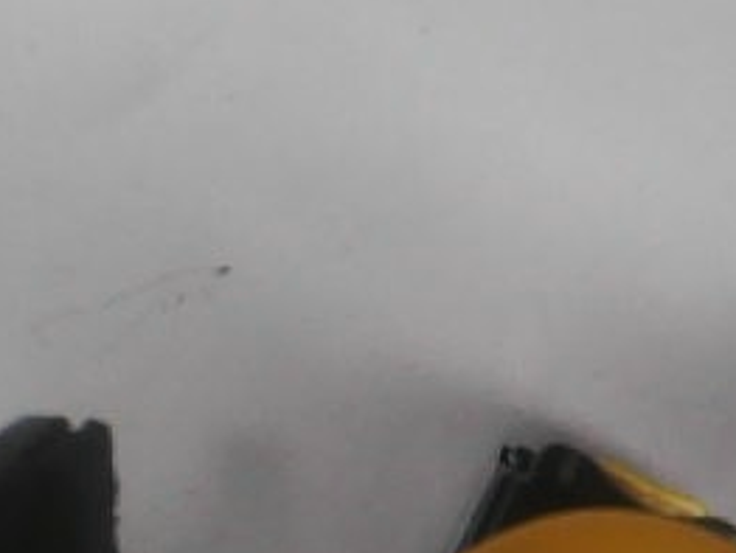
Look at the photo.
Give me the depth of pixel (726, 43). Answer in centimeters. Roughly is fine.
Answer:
About 18 cm.
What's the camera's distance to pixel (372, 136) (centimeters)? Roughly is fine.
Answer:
About 18 cm.
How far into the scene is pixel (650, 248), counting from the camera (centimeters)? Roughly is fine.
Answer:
About 18 cm.
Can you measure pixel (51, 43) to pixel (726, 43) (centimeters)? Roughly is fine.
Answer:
About 9 cm.
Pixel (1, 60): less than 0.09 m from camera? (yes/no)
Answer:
No.
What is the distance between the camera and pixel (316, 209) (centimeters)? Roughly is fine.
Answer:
About 18 cm.
